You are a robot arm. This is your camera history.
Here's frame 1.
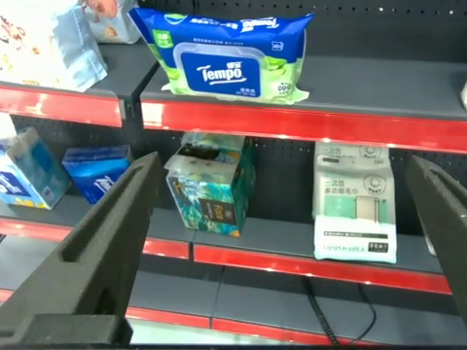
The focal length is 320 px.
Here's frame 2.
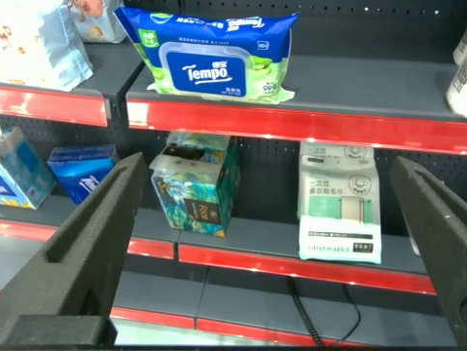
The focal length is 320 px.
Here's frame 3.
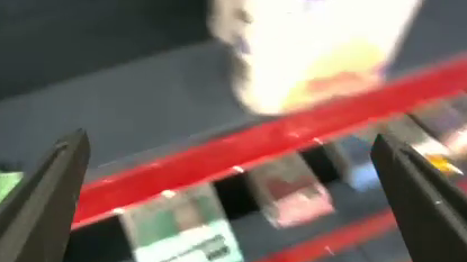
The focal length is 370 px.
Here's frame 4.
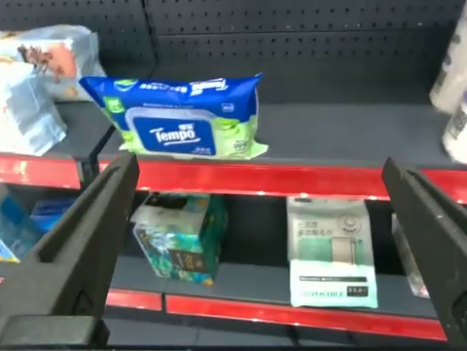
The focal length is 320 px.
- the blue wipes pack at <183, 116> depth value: 345 millimetres.
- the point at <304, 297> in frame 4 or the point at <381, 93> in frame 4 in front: The point at <381, 93> in frame 4.
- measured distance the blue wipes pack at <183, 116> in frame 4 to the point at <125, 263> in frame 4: 502 millimetres.
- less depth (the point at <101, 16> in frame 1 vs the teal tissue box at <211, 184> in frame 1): The point at <101, 16> in frame 1.
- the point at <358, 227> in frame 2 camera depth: 650 millimetres.
